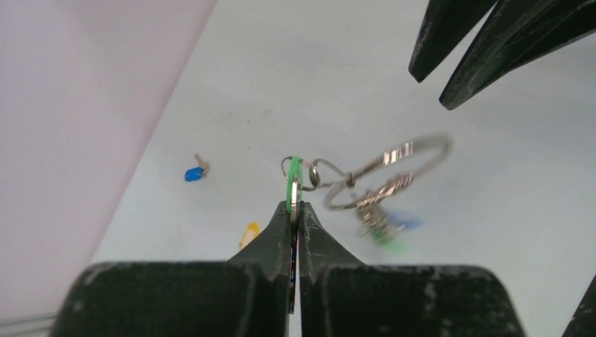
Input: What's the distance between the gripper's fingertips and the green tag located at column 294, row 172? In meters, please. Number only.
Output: 0.030
